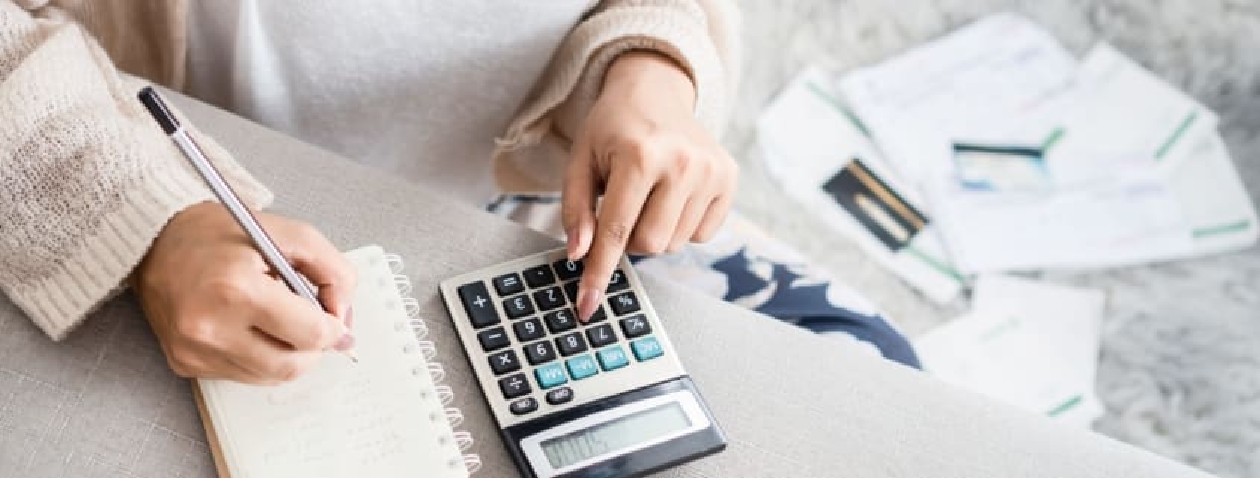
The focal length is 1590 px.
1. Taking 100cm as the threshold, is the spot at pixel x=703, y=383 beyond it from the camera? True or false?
False
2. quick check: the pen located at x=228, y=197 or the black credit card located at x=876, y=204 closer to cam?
Should be the pen.
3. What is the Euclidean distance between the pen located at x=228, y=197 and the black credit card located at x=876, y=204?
Estimated: 79cm.
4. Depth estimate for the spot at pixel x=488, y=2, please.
80cm or so.
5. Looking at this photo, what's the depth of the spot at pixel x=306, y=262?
Close to 66cm.
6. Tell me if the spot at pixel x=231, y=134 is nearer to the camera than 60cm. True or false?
False
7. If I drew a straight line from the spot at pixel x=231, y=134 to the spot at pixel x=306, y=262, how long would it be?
That's roughly 10cm.
